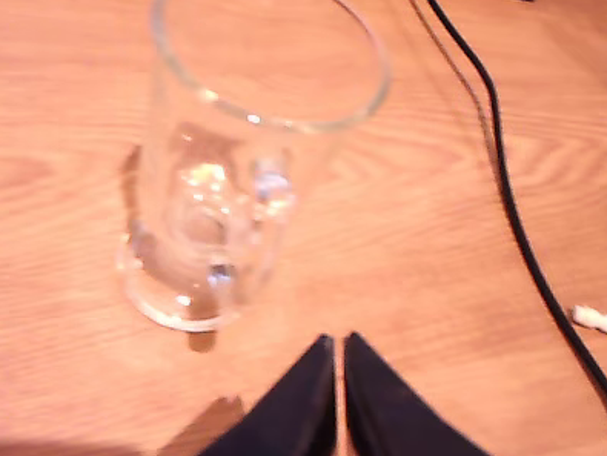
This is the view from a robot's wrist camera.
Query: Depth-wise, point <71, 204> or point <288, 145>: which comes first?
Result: Point <288, 145>.
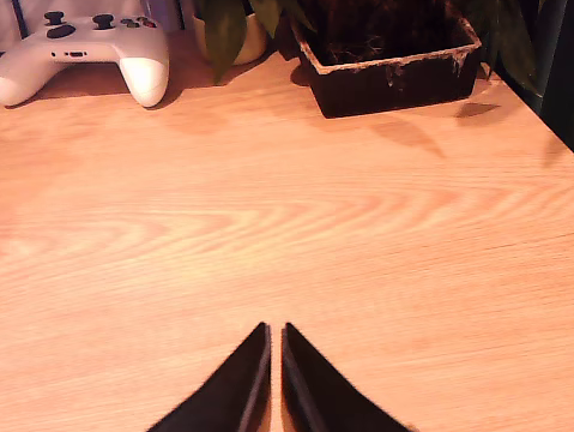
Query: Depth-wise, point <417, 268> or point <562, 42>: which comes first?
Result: Point <417, 268>.
